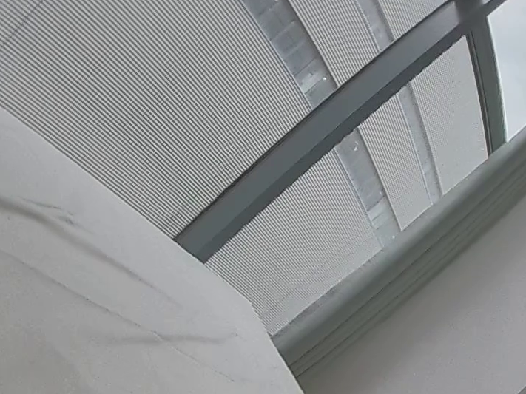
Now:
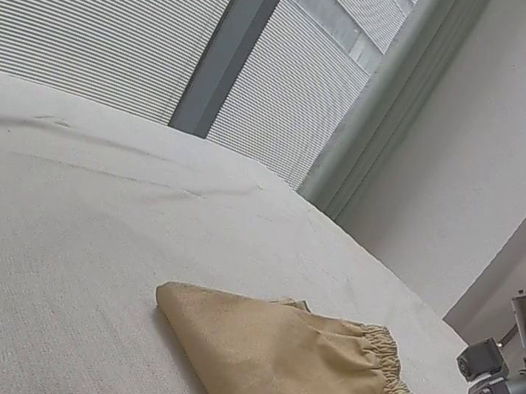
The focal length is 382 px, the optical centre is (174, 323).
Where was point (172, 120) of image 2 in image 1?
[181, 234]
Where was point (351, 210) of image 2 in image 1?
[321, 368]
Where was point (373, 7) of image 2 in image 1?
[405, 184]
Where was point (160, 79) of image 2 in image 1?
[188, 188]
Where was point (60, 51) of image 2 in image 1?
[102, 135]
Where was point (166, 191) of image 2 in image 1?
[136, 331]
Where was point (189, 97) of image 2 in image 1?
[209, 215]
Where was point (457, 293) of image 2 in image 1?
out of view
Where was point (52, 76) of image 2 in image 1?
[86, 155]
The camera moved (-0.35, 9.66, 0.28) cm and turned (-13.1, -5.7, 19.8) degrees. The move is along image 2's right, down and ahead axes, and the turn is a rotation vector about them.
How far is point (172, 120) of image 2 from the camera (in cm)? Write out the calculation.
Match in image 1: (181, 234)
Lens distortion: too large to triangulate
Estimated depth ≈ 138.0 cm
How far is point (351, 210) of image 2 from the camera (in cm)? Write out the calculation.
Match in image 1: (321, 368)
Lens distortion: too large to triangulate
Estimated depth ≈ 189.6 cm
